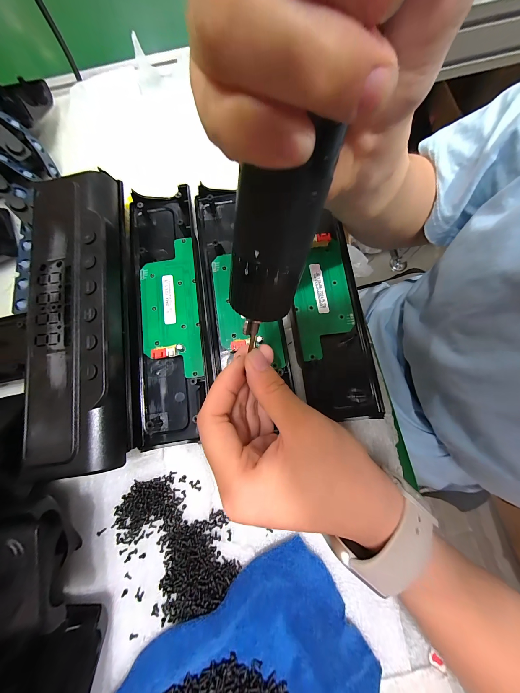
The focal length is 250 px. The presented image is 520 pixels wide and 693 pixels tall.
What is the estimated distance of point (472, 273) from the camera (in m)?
0.189

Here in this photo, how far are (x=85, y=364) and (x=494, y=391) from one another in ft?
0.962

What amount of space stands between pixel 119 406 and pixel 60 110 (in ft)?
1.210

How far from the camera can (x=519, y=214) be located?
0.159m

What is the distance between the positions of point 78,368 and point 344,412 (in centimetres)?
21.1

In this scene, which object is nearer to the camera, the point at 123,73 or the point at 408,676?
the point at 408,676

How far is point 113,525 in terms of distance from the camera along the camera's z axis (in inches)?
7.89

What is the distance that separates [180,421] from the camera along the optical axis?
0.709 ft

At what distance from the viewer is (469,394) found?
0.643ft

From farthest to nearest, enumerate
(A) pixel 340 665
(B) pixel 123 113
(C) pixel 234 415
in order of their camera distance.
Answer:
(B) pixel 123 113, (A) pixel 340 665, (C) pixel 234 415

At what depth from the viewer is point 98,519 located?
0.202 m

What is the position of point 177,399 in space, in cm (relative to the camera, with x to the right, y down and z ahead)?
(-7.4, 4.7, 22.0)

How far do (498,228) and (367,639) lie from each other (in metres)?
0.314

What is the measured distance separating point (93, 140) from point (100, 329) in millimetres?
278

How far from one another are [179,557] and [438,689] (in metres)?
0.207

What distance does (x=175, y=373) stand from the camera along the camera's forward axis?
22.7 cm

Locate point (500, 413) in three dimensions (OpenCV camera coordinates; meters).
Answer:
(0.169, 0.047, 0.174)

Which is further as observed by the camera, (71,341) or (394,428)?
(394,428)

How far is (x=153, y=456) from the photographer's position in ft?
0.701

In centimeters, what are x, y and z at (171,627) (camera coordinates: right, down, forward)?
(-6.7, 21.2, 18.6)

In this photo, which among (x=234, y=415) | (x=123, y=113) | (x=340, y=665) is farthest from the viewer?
(x=123, y=113)

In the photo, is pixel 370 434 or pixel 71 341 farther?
pixel 370 434

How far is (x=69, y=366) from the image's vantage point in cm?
17.7
